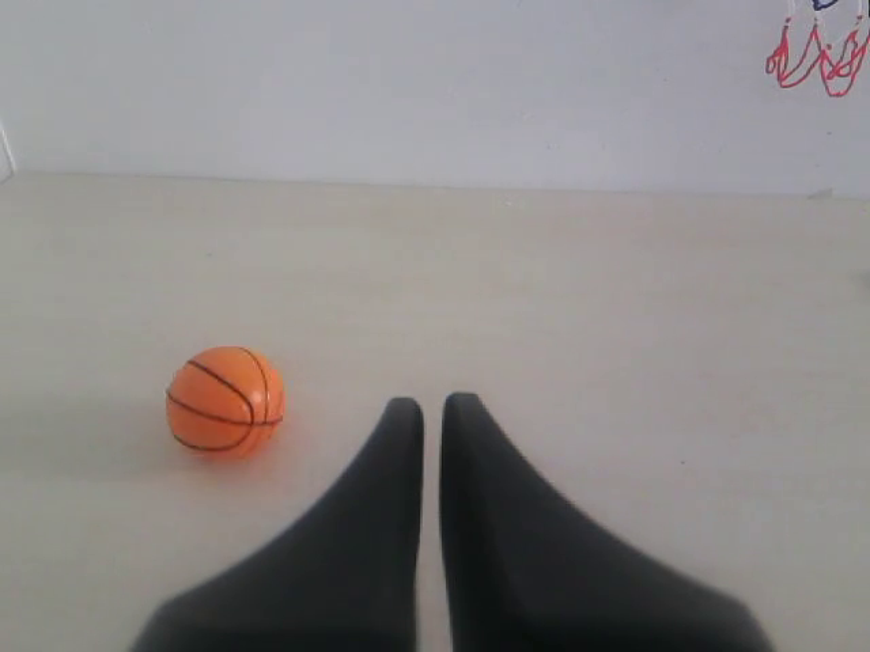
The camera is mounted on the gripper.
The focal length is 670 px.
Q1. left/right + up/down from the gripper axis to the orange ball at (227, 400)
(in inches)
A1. left: 4.3 in; down: 4.0 in

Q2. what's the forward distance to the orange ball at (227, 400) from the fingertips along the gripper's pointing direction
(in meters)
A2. about 0.208 m

